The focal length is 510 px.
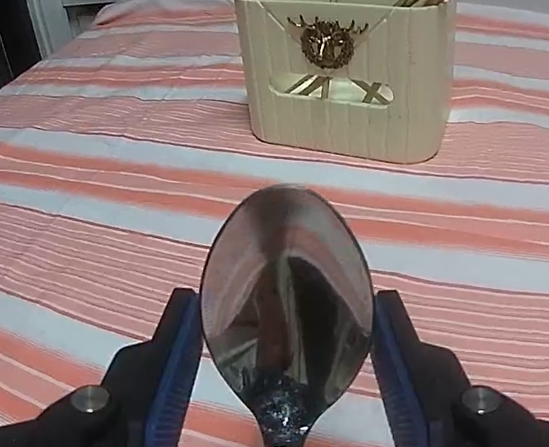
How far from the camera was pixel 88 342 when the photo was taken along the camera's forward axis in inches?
11.13

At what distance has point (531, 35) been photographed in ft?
1.821

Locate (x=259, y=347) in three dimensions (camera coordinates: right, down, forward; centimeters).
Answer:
(-0.3, 2.7, 10.8)

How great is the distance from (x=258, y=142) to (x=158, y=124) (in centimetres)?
10.4

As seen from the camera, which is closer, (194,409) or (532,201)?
(194,409)

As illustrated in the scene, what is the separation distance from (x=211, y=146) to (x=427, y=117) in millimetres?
181

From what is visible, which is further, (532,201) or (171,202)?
(171,202)

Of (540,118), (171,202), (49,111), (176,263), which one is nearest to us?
(176,263)

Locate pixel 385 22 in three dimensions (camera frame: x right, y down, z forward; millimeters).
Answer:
(74, -132, 315)

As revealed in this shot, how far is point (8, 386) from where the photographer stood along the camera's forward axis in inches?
10.18

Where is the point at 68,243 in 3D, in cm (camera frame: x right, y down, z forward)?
(-15.0, 1.7, 35.2)

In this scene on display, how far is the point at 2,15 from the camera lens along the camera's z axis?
33.34 inches

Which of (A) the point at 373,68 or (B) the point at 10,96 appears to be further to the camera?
(B) the point at 10,96

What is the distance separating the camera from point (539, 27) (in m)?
0.572

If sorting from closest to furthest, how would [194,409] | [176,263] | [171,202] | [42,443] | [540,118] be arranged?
[42,443] < [194,409] < [176,263] < [171,202] < [540,118]

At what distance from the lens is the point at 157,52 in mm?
613

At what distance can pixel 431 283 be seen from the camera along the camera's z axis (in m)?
0.292

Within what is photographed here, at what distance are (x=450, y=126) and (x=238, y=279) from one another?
359mm

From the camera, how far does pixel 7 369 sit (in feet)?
0.880

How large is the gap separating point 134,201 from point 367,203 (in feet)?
0.571

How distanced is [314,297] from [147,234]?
0.262 m

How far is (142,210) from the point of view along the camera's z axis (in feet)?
1.221

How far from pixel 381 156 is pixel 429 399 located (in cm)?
31.9
